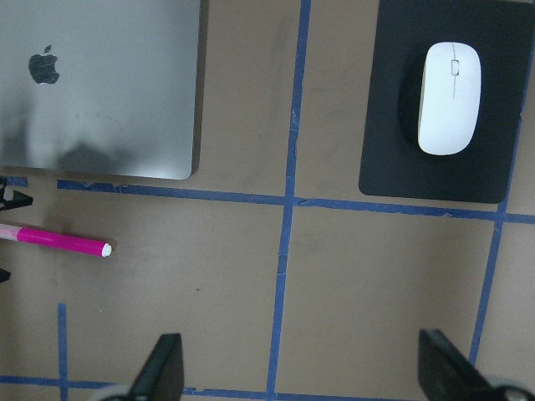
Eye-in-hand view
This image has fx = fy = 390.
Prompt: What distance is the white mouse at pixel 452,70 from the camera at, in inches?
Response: 15.0 inches

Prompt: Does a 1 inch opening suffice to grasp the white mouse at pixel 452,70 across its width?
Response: no

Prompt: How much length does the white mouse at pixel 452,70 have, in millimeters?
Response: 111 millimeters

